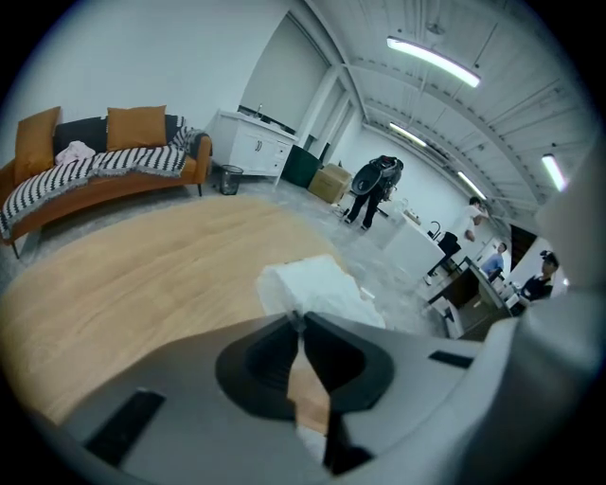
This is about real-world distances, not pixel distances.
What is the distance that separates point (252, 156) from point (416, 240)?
2381 millimetres

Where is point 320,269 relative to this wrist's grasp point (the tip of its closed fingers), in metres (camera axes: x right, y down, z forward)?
(0.010, -0.027, 0.027)

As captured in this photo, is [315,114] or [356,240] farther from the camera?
[315,114]

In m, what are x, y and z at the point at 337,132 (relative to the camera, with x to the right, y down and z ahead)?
(1.096, -3.393, 3.680)

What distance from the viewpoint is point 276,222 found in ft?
1.546

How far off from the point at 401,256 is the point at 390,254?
0.512ft

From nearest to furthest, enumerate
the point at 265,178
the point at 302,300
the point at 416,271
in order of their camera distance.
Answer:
the point at 302,300
the point at 416,271
the point at 265,178

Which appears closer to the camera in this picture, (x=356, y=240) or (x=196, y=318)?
(x=196, y=318)

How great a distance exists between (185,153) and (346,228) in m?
2.010

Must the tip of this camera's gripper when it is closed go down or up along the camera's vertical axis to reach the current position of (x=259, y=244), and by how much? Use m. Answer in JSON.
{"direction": "up", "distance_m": 0.048}

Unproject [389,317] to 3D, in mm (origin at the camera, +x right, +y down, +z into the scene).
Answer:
(719, 617, 985)

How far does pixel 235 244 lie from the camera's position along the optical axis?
0.319 meters

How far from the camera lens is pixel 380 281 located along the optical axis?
132.6cm

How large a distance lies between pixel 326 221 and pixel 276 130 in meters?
1.313

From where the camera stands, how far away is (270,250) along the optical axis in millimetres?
357

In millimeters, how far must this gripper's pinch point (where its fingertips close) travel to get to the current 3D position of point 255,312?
158

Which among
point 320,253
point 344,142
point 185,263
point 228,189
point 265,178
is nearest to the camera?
point 185,263

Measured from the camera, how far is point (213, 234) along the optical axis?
0.310 meters

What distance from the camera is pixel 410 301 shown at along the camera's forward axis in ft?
4.208

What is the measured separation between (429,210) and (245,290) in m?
6.192

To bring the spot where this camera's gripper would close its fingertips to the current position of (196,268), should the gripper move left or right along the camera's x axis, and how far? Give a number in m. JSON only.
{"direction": "left", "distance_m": 0.204}

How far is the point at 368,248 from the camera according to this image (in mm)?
1832

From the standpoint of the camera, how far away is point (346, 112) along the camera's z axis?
327.9cm

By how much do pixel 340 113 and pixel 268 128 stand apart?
2.889m

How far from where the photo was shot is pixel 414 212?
4.406 metres

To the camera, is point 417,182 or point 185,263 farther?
point 417,182

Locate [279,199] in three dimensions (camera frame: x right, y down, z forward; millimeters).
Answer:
(-290, -571, 1829)
